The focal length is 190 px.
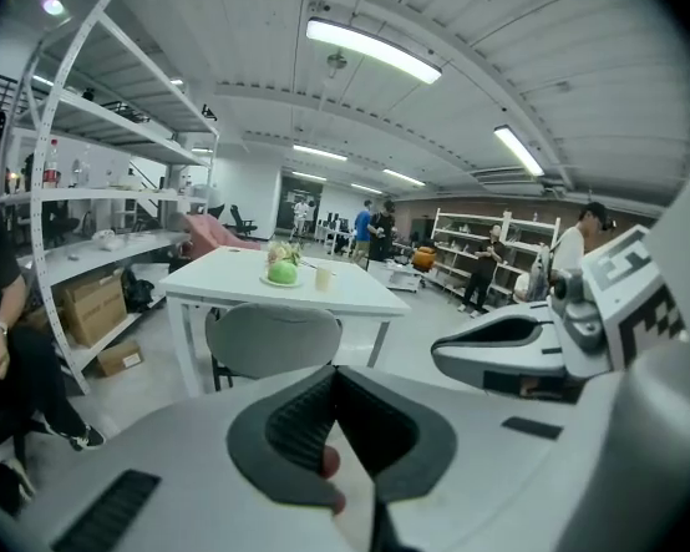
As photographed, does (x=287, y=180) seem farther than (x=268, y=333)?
Yes

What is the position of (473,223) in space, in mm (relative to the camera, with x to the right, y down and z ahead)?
(2995, -1192, 3825)

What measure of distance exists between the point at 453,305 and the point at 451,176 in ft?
10.17

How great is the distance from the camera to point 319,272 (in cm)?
63.8

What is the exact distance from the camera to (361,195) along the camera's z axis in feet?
16.42

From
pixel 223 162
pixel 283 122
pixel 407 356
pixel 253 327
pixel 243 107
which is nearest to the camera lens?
pixel 253 327

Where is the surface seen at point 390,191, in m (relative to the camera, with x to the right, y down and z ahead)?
(1.347, -2.465, 5.133)

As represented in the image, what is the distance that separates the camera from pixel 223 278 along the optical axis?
530 mm

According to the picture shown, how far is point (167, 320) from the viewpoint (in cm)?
117.6

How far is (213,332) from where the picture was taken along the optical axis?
1.446ft

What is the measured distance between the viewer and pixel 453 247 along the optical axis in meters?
4.13

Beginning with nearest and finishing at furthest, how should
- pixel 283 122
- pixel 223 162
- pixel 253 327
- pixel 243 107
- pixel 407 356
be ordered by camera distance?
pixel 253 327
pixel 407 356
pixel 243 107
pixel 283 122
pixel 223 162

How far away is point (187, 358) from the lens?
1.648 feet

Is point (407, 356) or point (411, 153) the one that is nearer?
point (407, 356)

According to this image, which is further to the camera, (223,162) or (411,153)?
(223,162)

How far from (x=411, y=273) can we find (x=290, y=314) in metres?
3.31

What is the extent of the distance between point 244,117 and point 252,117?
0.18 metres

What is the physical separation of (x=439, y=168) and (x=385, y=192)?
1.65 m

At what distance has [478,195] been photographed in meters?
3.75

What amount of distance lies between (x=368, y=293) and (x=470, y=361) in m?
0.58

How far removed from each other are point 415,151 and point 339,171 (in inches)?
86.85

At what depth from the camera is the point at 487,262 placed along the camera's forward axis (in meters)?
2.94

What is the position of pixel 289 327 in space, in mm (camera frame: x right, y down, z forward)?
(-132, 124, 431)
